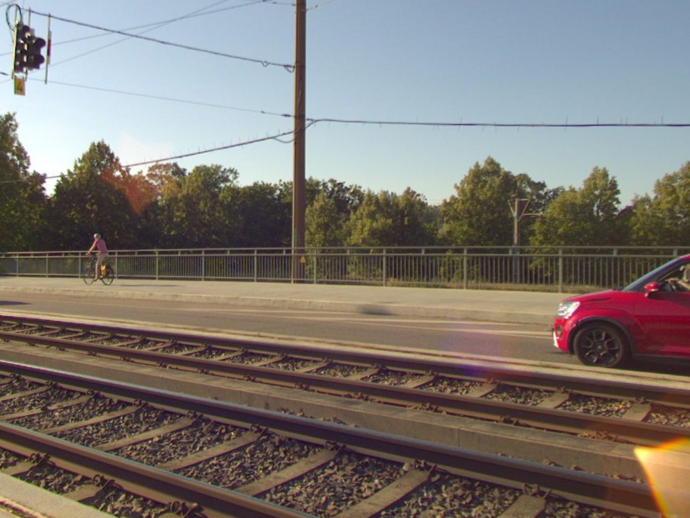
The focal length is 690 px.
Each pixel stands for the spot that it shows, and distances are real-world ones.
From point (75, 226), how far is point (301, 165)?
42.2 m

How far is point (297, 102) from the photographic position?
2454 centimetres

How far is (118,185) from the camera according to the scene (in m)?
62.9

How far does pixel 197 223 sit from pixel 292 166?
126 ft

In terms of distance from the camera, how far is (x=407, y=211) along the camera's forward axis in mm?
63094

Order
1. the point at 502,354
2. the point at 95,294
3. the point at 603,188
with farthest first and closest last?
the point at 603,188, the point at 95,294, the point at 502,354

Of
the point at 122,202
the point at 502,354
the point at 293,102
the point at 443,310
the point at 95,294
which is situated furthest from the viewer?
the point at 122,202

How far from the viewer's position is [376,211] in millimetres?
64807

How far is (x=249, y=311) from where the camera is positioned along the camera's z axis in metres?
17.6

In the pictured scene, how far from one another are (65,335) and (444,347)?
240 inches

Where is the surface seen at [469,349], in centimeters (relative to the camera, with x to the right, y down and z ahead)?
(185, 134, 1119)

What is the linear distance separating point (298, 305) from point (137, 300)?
6.23 m

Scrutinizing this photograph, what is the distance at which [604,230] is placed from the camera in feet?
223

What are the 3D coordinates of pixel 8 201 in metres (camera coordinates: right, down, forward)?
(-22.96, -3.77, 44.27)

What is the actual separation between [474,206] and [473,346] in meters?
57.2

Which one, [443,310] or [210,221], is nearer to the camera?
[443,310]

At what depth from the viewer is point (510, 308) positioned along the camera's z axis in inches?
633

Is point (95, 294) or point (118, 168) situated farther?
point (118, 168)

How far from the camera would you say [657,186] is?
72.7m

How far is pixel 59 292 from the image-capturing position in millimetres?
23851

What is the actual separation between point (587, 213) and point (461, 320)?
181 ft

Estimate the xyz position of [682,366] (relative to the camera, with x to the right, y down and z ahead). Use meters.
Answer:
(4.08, 1.27, 9.52)

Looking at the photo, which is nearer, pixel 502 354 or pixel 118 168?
pixel 502 354
